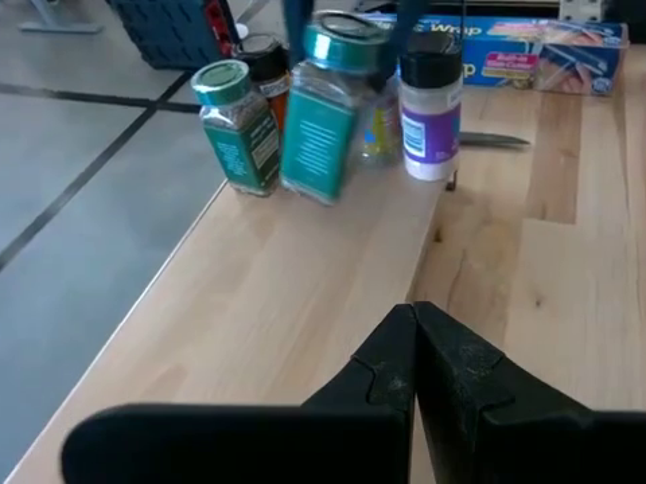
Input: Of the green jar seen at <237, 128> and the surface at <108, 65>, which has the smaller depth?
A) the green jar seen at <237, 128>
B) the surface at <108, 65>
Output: A) the green jar seen at <237, 128>
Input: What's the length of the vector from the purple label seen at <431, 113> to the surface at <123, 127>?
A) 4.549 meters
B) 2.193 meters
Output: B) 2.193 meters
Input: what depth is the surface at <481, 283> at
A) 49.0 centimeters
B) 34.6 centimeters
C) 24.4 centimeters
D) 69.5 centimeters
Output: B) 34.6 centimeters
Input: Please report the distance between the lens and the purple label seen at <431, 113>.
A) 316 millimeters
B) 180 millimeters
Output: A) 316 millimeters
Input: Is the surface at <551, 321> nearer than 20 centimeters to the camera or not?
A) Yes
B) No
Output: B) No
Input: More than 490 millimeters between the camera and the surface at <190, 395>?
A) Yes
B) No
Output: B) No
